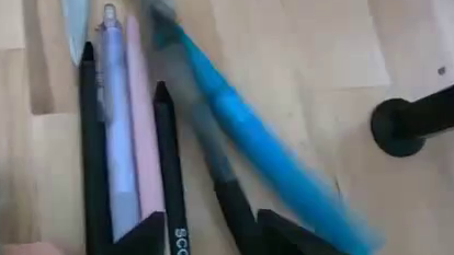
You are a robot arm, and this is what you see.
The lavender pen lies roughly 5.6 centimetres from the fingertips.
